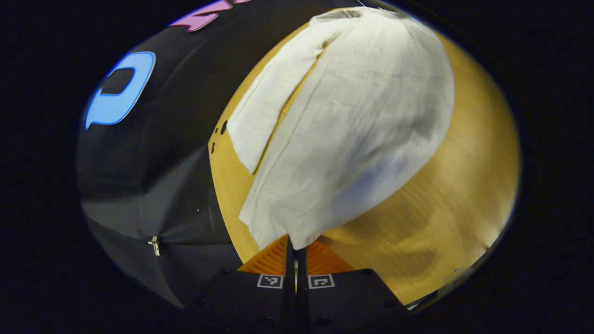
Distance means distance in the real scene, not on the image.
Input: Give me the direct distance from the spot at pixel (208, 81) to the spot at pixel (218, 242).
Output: 72.4 centimetres
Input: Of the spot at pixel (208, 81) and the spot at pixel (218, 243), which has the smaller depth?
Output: the spot at pixel (208, 81)
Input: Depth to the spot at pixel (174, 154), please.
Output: 43.4 centimetres
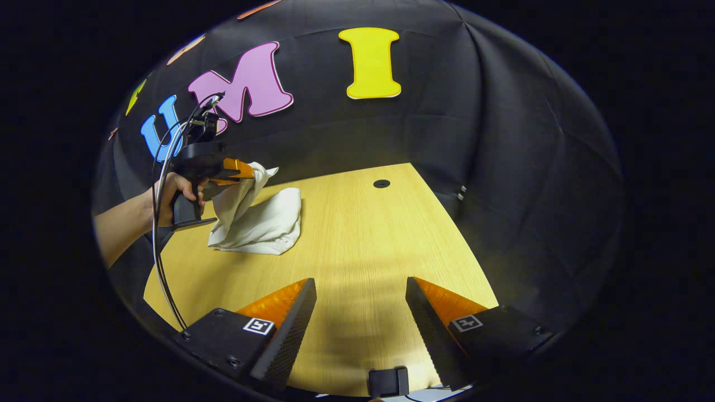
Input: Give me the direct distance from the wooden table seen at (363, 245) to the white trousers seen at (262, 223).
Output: 28.1 centimetres
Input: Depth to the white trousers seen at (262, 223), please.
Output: 44.1 centimetres
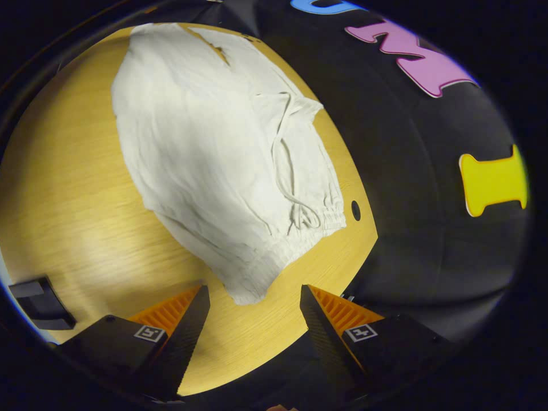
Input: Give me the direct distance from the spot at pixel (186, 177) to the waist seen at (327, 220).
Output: 22.8 centimetres
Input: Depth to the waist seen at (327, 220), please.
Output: 29.9 centimetres
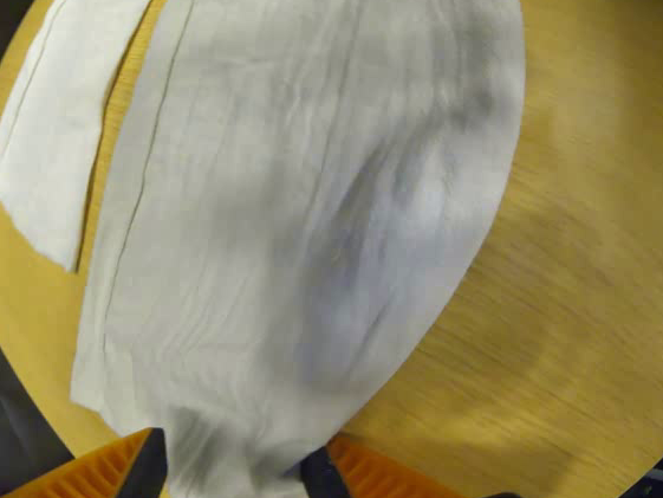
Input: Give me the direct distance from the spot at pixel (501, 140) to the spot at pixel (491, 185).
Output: 1.6 centimetres
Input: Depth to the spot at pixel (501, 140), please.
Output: 10.0 centimetres
